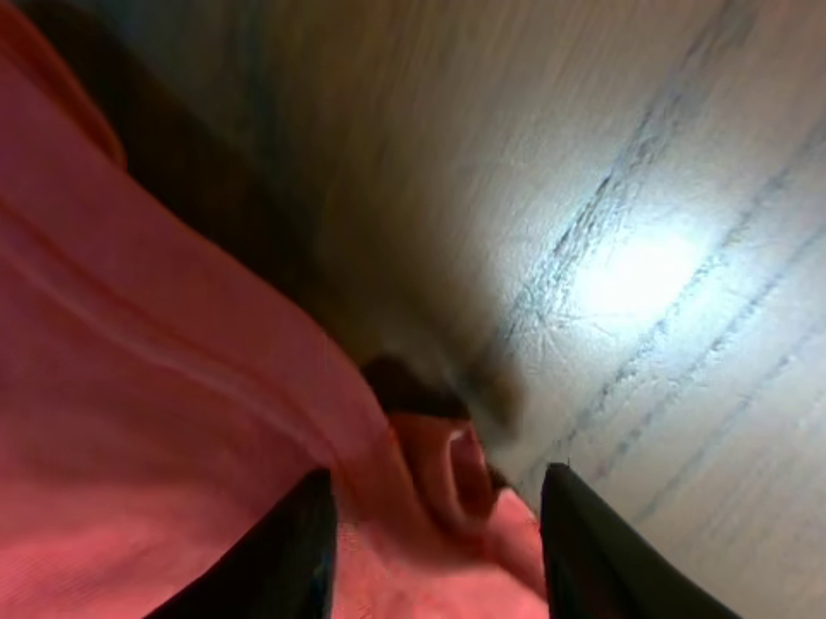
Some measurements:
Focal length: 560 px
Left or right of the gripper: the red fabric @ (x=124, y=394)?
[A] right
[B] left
B
